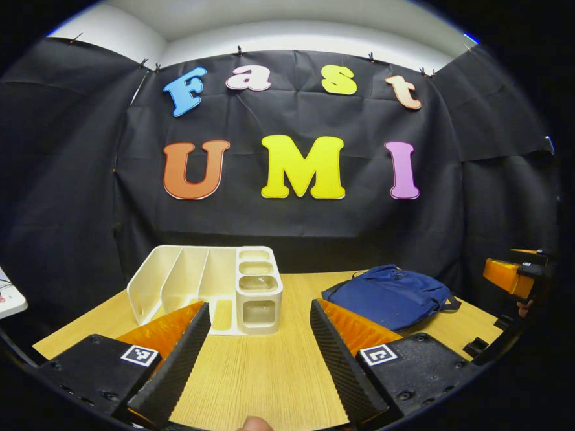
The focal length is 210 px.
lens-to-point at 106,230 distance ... 681 millimetres.
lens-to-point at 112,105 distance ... 609 millimetres.
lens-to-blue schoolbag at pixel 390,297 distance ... 448 millimetres.
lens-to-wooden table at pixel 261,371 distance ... 265 millimetres.
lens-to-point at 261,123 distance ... 812 millimetres.
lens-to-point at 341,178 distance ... 816 millimetres.
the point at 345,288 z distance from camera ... 515 millimetres.
